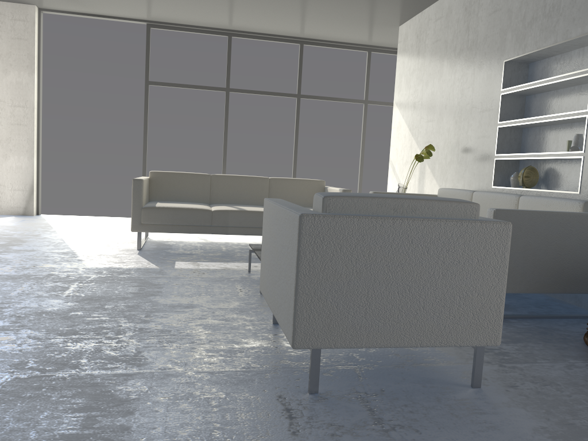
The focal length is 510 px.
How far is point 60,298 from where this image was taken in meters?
2.63

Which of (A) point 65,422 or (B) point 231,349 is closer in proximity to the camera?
(A) point 65,422

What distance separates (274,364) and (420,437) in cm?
65

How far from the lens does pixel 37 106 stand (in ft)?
20.4

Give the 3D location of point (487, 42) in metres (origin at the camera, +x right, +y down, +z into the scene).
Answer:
(1.59, -1.47, 4.20)

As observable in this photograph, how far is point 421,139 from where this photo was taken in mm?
5329

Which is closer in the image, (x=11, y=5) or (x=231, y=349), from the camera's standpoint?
(x=231, y=349)

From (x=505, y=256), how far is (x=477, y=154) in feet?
9.03

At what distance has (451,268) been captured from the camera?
5.60 feet

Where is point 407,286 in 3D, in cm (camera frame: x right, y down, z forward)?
(37, 22, 168)

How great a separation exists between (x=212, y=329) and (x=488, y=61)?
325 centimetres

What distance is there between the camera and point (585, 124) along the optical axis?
3.40 metres

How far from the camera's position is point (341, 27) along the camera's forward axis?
6.21 meters

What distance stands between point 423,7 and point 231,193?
9.18ft

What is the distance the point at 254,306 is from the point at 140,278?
917mm

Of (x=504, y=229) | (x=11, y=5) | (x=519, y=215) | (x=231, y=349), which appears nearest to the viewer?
(x=504, y=229)

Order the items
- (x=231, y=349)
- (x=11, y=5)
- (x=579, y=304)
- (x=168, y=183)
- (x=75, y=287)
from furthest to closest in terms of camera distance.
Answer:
(x=11, y=5)
(x=168, y=183)
(x=579, y=304)
(x=75, y=287)
(x=231, y=349)

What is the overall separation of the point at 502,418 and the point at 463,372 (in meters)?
0.36

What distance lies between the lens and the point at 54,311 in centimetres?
241

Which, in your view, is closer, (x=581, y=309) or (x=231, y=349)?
(x=231, y=349)

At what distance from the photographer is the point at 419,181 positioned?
5.35m

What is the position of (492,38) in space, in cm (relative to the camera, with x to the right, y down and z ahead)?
(161, -147, 413)

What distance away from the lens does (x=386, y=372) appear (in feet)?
6.19
